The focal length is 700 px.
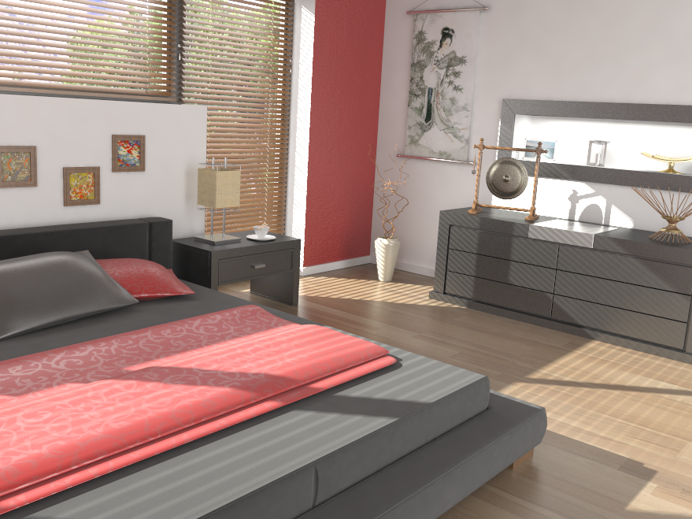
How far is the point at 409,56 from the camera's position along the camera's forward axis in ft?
17.5

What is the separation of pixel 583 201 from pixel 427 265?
4.40 feet

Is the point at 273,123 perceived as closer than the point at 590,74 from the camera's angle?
No

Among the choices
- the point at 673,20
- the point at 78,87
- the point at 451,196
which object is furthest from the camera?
the point at 451,196

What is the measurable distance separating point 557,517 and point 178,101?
3299 mm

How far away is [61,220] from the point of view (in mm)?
3604

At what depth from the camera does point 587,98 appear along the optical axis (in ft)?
14.7

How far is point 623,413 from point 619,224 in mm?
1753

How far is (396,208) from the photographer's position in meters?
5.10

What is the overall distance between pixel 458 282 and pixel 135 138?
2.21 m

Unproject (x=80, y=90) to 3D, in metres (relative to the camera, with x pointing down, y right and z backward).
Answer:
(-0.94, -1.47, -3.87)

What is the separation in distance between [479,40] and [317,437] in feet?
12.3

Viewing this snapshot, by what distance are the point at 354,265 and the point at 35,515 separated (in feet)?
13.8

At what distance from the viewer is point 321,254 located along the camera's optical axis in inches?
211

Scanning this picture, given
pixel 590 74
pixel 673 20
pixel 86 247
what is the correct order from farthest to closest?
1. pixel 590 74
2. pixel 673 20
3. pixel 86 247

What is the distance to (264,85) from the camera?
191 inches

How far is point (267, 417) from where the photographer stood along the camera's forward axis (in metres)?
2.07

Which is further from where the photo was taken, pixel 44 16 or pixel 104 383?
pixel 44 16

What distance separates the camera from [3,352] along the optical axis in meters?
2.47

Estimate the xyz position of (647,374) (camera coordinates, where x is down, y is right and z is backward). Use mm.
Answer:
(580, 1522, -3525)

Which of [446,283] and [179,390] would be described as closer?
[179,390]

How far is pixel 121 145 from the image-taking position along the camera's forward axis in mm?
3781

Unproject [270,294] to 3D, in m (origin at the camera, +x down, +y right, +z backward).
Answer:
(0.23, -0.49, -4.52)
